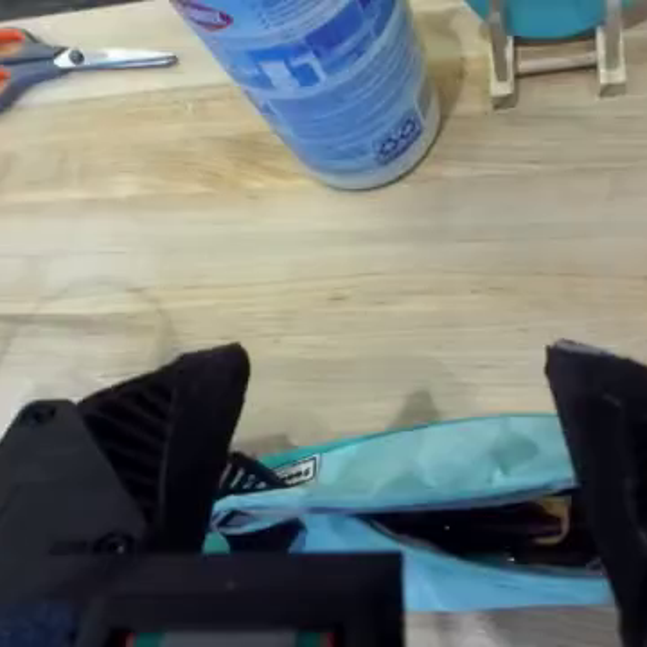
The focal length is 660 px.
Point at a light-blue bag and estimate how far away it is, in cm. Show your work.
Pixel: (478, 460)
Edges: (405, 429), (413, 609)
Size in pixels = √((413 - 405)² + (609 - 429)²) = 180 px
Actual size ≈ 9.1 cm
Distance from the camera = focal length × actual size / size in pixels = 660 × 9.1 / 180 = 33.4 cm
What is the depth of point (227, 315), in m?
0.447
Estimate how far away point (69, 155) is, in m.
0.522
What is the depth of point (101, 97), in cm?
52.9
